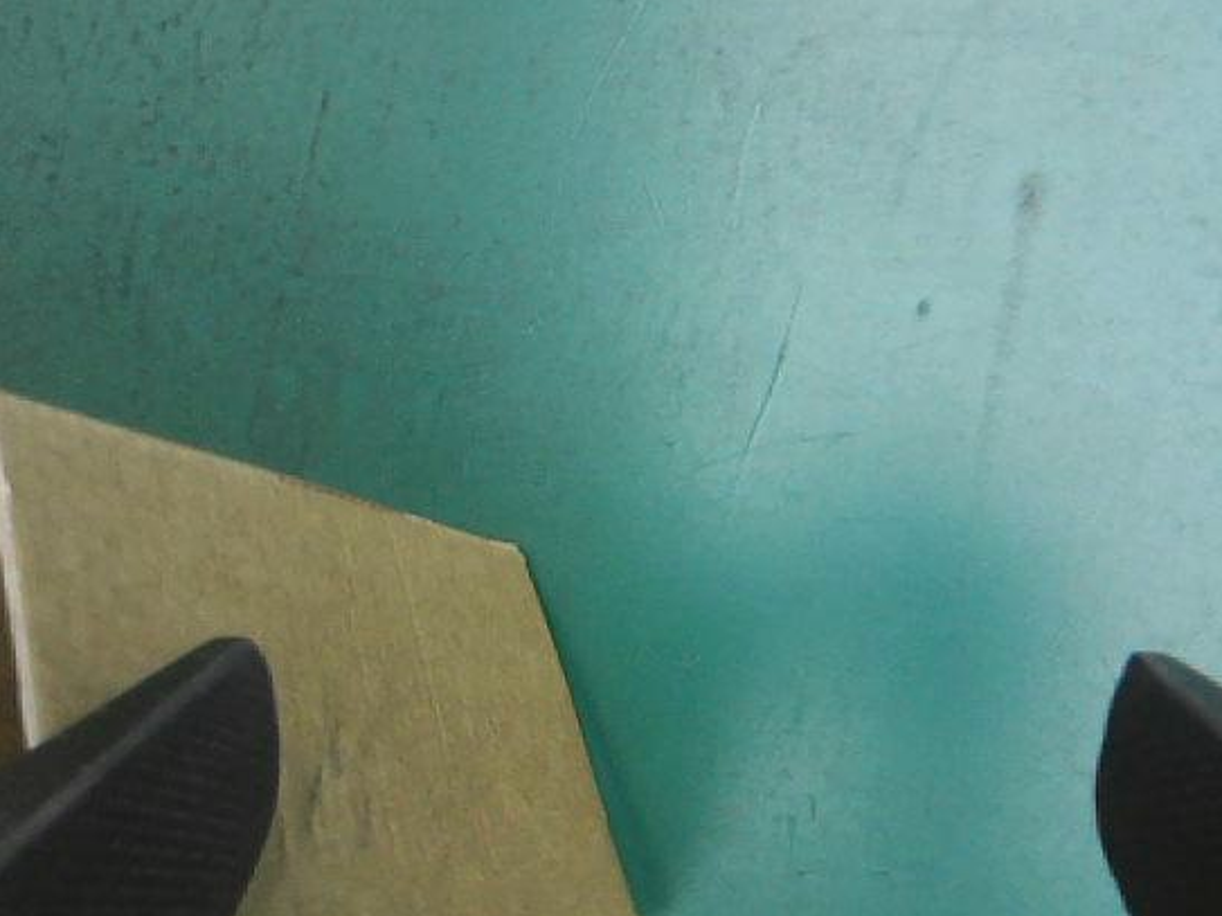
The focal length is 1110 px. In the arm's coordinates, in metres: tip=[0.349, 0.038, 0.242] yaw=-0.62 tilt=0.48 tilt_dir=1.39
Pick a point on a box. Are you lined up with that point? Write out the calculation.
Box: at (439, 878)
Where the gripper would land: (818, 608)
Gap right in the picture ~ -0.052 m
Gap up in the picture ~ -0.037 m
Picture right, in the arm's axes = (cos(yaw), sin(yaw)) = (cos(-0.62), sin(-0.62)) = (0.814, -0.581)
Picture up, in the arm's axes = (-sin(yaw), cos(yaw)) = (0.581, 0.814)
Move = gap right * picture right + gap up * picture up = -0.052 * (0.814, -0.581) + (-0.037) * (0.581, 0.814) = (-0.064, 0.000) m
Target = tip + move = (0.349, 0.038) + (-0.064, 0.000) = (0.285, 0.038) m
Distance to move = sqrt((-0.064)**2 + 0.000**2) = 0.064 m
Lined up (within 0.02 m)? 0.064 >= 0.02, so no
